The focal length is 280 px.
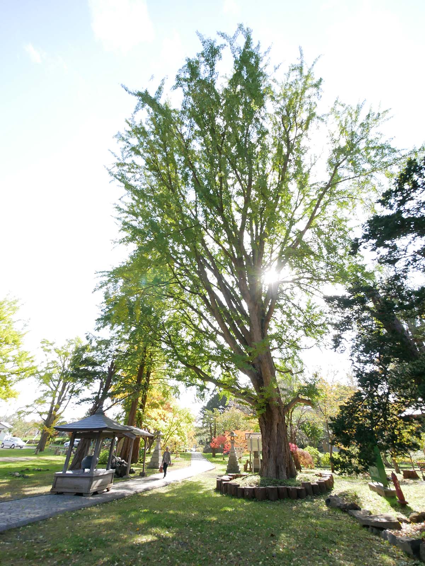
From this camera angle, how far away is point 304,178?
941 centimetres

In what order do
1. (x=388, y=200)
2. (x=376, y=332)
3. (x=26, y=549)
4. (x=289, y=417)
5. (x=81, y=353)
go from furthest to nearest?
(x=81, y=353)
(x=289, y=417)
(x=376, y=332)
(x=388, y=200)
(x=26, y=549)

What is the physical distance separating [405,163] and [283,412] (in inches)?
377

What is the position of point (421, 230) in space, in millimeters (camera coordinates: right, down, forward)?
(4186, -1043, 5496)

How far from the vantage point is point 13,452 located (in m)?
27.8

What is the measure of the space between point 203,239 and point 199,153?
3.13 m

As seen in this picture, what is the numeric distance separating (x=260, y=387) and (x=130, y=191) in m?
8.16

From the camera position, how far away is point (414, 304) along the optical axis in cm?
545

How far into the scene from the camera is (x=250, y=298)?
33.7 ft

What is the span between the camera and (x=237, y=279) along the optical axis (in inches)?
435

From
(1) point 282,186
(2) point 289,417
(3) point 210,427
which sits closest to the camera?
(1) point 282,186

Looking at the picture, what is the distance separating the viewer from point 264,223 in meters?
9.95

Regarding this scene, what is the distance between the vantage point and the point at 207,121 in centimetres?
945

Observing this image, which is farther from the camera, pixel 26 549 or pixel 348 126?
pixel 348 126

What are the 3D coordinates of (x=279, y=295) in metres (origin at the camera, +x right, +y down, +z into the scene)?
(2.86, 0.53, 11.70)

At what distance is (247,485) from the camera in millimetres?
9742

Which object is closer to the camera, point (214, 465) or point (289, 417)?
point (289, 417)

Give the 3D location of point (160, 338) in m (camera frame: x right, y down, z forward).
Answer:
(-2.34, 2.52, 12.44)

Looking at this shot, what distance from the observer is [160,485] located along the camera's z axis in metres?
12.5

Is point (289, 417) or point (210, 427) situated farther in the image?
point (210, 427)

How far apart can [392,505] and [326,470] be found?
12948 mm

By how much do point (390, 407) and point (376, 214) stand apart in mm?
6333

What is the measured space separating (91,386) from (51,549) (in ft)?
50.1
